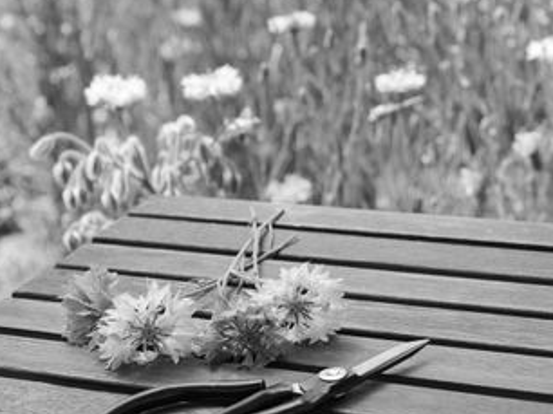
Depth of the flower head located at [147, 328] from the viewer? 100.4 cm.
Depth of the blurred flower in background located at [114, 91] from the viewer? 145.7 cm.
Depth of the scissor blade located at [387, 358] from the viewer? 98.7 cm.
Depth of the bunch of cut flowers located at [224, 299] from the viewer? 103.3 cm.
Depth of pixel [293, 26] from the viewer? 158.8 cm.
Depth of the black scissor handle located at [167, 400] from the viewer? 96.5 cm.
